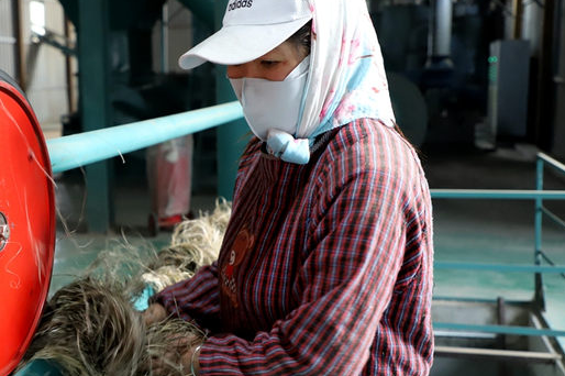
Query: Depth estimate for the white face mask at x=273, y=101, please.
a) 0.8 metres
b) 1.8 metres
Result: b
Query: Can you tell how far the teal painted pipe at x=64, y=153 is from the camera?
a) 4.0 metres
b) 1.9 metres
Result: b
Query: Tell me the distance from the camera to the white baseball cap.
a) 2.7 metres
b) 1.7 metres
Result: b
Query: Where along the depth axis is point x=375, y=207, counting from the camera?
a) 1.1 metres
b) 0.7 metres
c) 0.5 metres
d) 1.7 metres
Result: d
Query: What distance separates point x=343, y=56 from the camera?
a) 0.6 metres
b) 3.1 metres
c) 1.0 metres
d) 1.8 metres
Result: d
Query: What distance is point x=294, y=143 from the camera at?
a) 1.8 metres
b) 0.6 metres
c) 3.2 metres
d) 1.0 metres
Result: a
